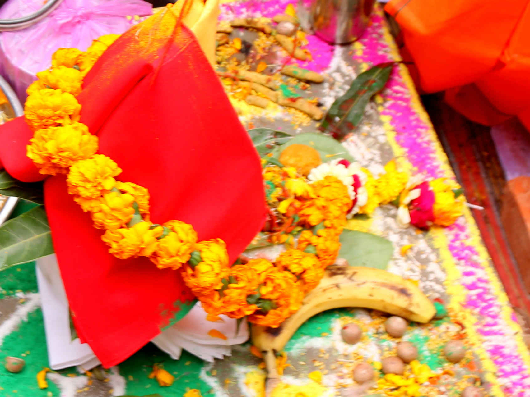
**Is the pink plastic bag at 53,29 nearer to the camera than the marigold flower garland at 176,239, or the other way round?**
The marigold flower garland

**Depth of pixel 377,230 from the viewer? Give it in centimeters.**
Around 109.2 cm

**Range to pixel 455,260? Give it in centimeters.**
Around 107.9 cm

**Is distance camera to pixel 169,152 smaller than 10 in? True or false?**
False

